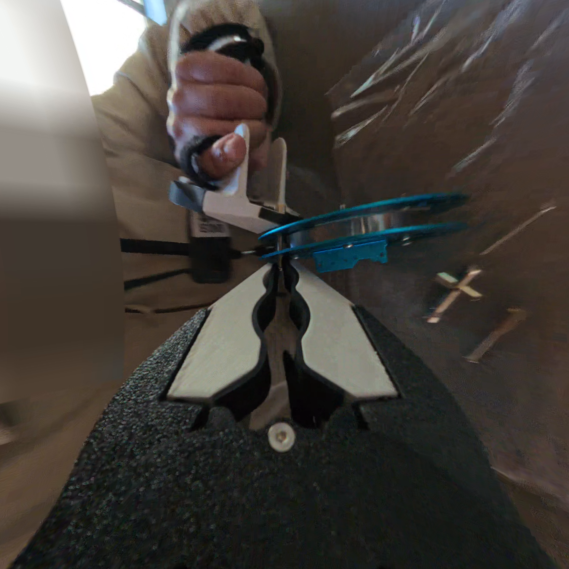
When the spot at <288, 111> and the spot at <472, 460> are compared by camera distance, the farther is the spot at <288, 111>.
The distance between the lens and the spot at <397, 154> is 183 millimetres.
From the spot at <501, 180> to the spot at <288, 111> it is 223 millimetres.
